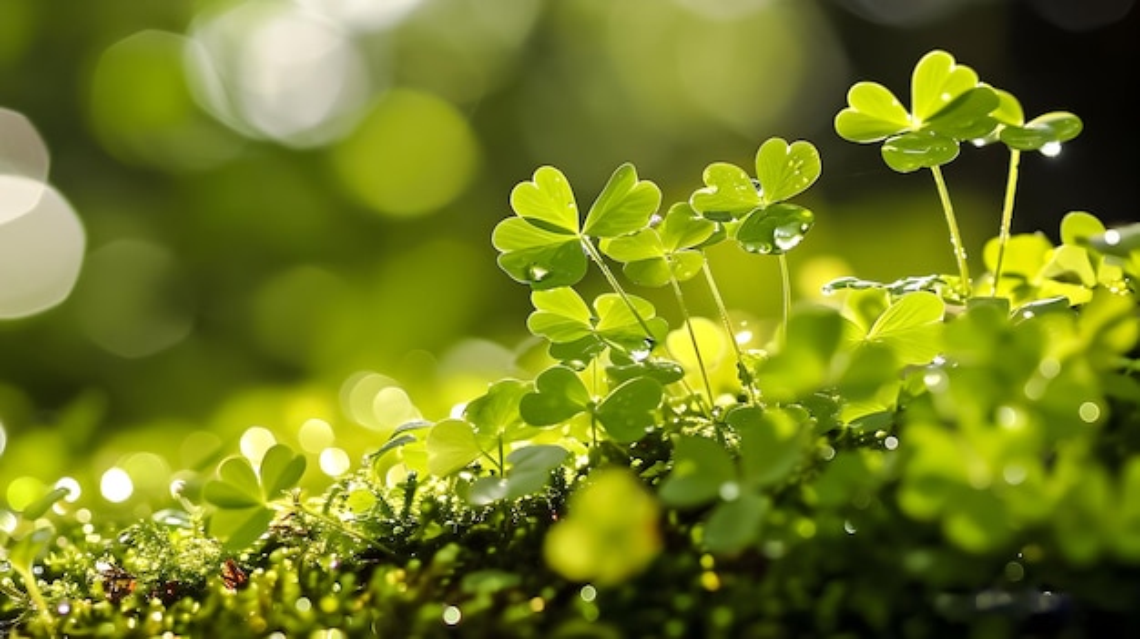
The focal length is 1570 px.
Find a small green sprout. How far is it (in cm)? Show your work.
Location: (926, 126)
Endpoints: (915, 66), (967, 295)
Size in pixels = sqrt((967 - 915)^2 + (295 - 66)^2) = 235 px
True size: about 3.9 cm
Depth = focal length * true size / size in pixels = 1570 * 3.9 / 235 = 26.1 cm
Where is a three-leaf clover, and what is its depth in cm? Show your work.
Location: (561, 228)
Endpoints: (499, 255), (656, 186)
Size in pixels = sqrt((656 - 499)^2 + (255 - 186)^2) = 171 px
True size: about 2.8 cm
Depth = focal length * true size / size in pixels = 1570 * 2.8 / 171 = 25.7 cm
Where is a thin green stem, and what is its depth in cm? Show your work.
Location: (1006, 213)
Endpoints: (995, 295), (1017, 150)
Size in pixels = sqrt((1017 - 995)^2 + (295 - 150)^2) = 147 px
True size: about 2.5 cm
Depth = focal length * true size / size in pixels = 1570 * 2.5 / 147 = 26.7 cm
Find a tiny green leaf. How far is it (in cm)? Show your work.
Location: (538, 255)
Endpoints: (492, 235), (585, 273)
Size in pixels = sqrt((585 - 492)^2 + (273 - 235)^2) = 100 px
True size: about 1.6 cm
Depth = focal length * true size / size in pixels = 1570 * 1.6 / 100 = 25.1 cm
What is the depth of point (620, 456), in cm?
24.5
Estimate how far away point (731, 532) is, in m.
0.187
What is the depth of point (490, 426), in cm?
23.9
